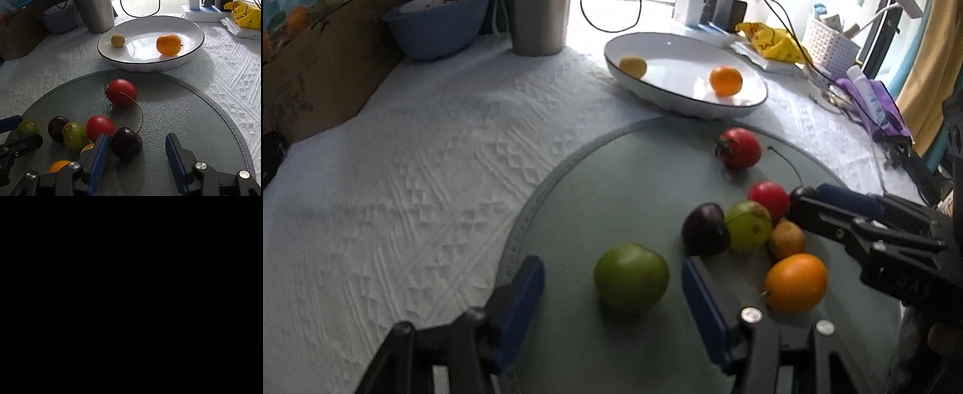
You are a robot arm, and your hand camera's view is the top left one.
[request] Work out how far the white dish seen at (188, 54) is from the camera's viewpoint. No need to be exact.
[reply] 18cm
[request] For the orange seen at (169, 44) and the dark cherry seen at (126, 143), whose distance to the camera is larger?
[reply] the orange
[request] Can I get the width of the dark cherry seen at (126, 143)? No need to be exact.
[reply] 3cm
